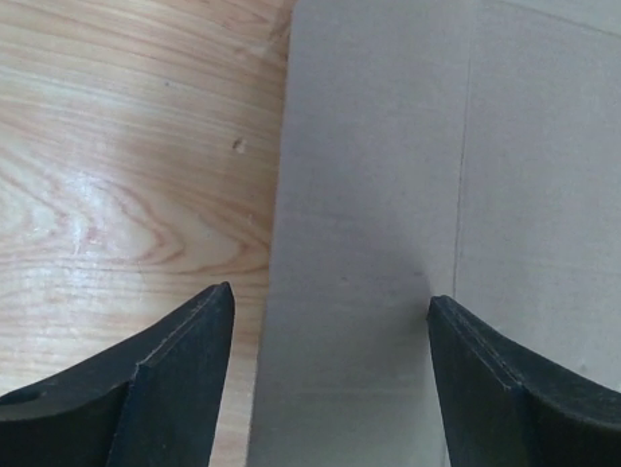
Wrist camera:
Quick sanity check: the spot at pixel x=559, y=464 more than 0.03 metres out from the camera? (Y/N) Y
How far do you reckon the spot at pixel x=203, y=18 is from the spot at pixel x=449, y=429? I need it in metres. 0.129
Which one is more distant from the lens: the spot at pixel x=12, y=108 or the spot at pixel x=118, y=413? spot at pixel x=12, y=108
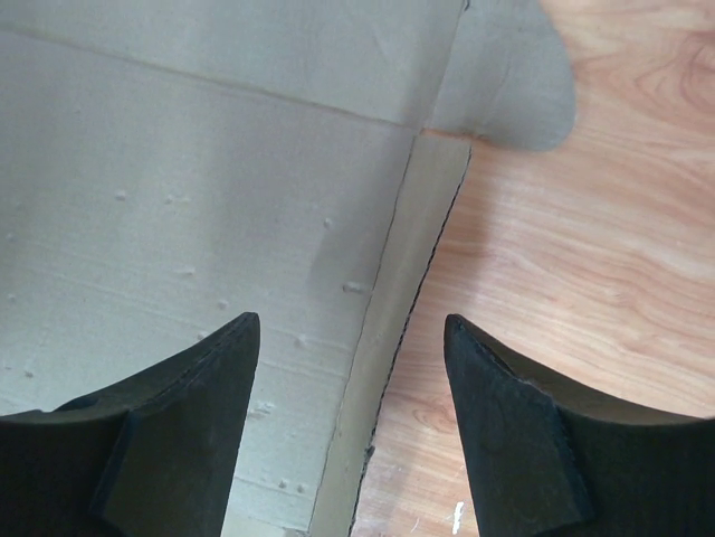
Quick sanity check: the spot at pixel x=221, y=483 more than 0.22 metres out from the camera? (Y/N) N
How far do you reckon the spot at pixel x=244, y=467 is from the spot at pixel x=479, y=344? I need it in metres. 0.206
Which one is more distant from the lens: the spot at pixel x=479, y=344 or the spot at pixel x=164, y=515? spot at pixel x=479, y=344
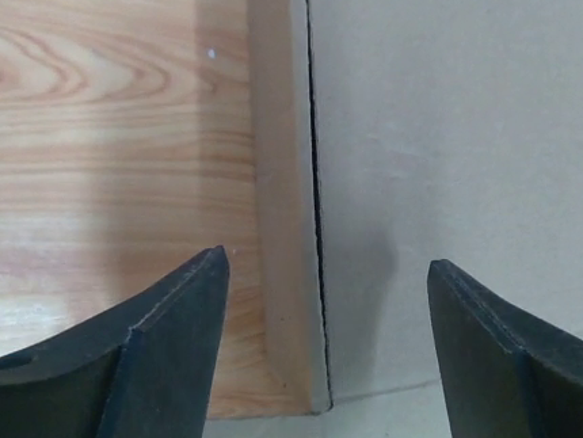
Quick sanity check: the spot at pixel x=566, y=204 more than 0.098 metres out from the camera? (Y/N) Y
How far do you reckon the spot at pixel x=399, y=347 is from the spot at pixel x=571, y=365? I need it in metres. 0.092
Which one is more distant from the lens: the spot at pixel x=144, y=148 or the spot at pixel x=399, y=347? spot at pixel x=144, y=148
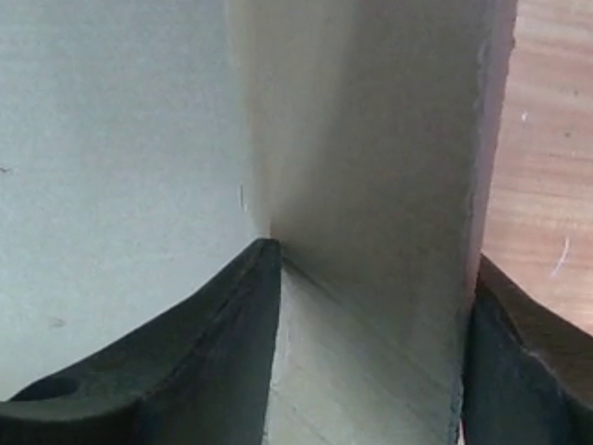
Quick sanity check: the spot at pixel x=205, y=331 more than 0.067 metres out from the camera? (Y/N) Y
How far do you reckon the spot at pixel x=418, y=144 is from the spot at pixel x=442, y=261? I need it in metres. 0.020
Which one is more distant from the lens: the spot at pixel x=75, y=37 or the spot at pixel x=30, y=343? spot at pixel x=30, y=343
